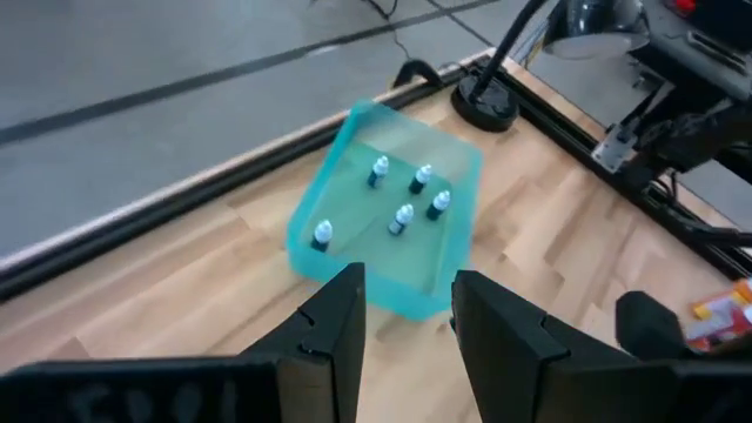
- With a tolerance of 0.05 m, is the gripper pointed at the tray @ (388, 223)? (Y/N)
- N
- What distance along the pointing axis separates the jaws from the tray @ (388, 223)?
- 35.8 cm
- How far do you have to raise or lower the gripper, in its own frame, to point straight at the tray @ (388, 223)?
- 12.1 cm down
